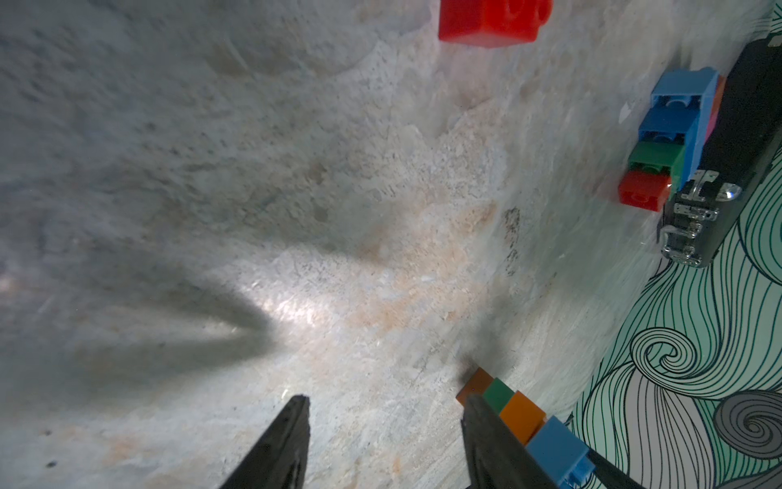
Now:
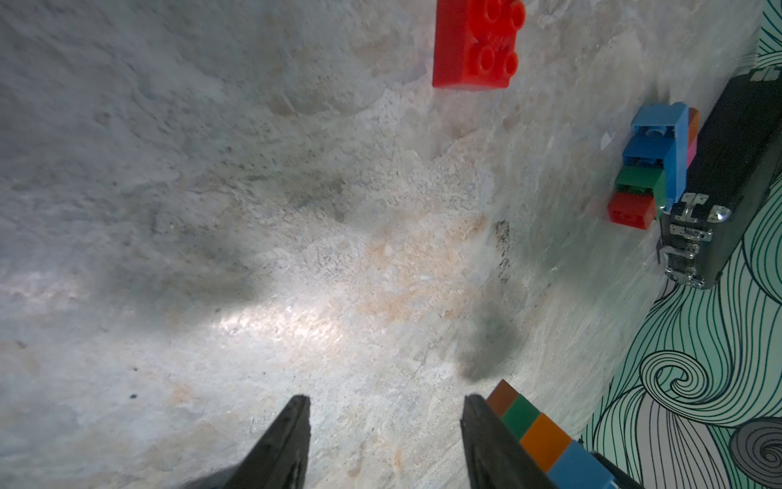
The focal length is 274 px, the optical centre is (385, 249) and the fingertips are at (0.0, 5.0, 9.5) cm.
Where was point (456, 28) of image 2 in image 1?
out of view
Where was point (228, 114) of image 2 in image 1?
[143, 73]
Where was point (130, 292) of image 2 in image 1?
[21, 337]
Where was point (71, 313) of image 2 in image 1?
out of view
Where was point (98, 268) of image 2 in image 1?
out of view
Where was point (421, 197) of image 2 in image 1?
[423, 185]
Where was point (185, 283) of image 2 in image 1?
[108, 317]
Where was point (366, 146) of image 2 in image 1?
[353, 120]
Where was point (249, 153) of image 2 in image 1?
[185, 131]
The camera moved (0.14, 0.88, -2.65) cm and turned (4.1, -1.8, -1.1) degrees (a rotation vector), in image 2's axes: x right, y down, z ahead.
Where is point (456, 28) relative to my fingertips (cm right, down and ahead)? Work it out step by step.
Match in image 1: out of view, so can't triangulate
Depth by eye ≈ 11.3 cm
Right of the camera ≈ 2.9 cm
Down from the camera ≈ -8.5 cm
Offset = (right, down, depth) - fingertips = (2.9, -8.5, 11.3) - (0.0, 5.0, 9.5) = (2.9, -13.5, 1.8) cm
Is that point where the fingertips would close? no
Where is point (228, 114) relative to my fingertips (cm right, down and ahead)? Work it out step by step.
Match in image 1: (143, 73)
Lens distortion: small
With the camera's turn undone = (143, 73) rotated by (-4.1, 1.8, 1.1) degrees = (170, 99)
Disparity in x = 170 - 228 = -58 px
Pixels from centre = 170 - 385 = -215 px
Depth = (focal length · move right - pixels from centre · move ahead) / disparity = (274 · 0.14 - (-215) · (-2.65)) / (-58) = (38.36 - 569.75) / (-58) = -531.39 / (-58) = 9.2 cm
Right of the camera ≈ -5.3 cm
Down from the camera ≈ -4.2 cm
Offset = (right, down, depth) - fingertips = (-5.3, -4.2, 9.2) - (0.0, 5.0, 9.5) = (-5.3, -9.2, -0.3) cm
Is that point where the fingertips would close? no
